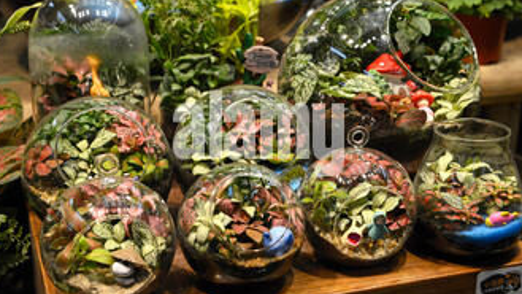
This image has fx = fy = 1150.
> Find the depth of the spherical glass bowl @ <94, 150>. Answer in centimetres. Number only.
110.9
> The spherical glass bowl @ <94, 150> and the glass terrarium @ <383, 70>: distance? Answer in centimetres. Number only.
29.9
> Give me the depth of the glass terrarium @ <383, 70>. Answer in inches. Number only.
45.5
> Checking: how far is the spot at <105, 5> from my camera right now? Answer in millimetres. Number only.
1245
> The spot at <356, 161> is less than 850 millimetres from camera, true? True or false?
false
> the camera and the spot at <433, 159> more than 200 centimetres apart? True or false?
false
